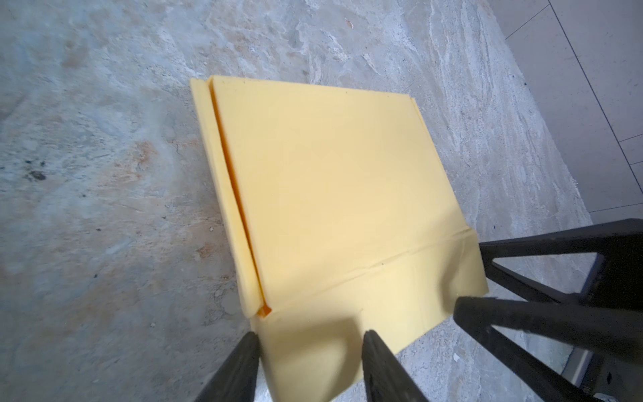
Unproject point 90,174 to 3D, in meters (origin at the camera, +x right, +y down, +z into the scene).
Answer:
(-0.116, -0.020, 0.118)

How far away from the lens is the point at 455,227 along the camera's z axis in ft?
0.473

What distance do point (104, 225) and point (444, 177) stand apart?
205mm

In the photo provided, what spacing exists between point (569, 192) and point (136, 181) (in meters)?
0.553

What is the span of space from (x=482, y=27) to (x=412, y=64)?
0.215 m

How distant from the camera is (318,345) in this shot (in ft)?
0.298

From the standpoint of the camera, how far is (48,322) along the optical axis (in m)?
0.100

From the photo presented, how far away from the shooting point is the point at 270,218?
95mm

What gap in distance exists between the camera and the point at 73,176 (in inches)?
4.53

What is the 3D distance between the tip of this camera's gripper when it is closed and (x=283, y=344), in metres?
0.014

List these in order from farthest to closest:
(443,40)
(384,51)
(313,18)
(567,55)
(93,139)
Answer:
(567,55)
(443,40)
(384,51)
(313,18)
(93,139)

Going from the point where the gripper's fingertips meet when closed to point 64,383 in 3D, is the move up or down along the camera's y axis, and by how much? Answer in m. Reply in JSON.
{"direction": "down", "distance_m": 0.019}

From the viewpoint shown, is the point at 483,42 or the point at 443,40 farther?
the point at 483,42

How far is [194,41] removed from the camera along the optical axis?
0.157 m

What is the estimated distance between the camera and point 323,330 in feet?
0.304

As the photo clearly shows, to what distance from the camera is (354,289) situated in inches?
4.04

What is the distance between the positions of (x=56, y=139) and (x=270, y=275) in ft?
0.433

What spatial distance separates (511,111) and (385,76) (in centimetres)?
24.3

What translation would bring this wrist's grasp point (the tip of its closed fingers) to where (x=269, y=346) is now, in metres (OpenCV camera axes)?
(-0.015, -0.005, -0.011)

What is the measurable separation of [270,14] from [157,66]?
0.342 feet

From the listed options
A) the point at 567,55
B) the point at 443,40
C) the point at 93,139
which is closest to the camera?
the point at 93,139

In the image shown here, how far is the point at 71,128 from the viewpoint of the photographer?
0.119 meters

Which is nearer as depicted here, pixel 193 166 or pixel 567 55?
pixel 193 166

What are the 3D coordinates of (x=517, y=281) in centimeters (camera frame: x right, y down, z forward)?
(13.6, 4.1, 14.7)

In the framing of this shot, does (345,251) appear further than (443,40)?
No

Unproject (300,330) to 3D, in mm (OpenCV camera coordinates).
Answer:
(-4, 43, 89)

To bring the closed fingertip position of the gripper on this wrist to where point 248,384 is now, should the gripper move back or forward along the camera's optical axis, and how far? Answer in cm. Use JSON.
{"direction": "back", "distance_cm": 1.7}
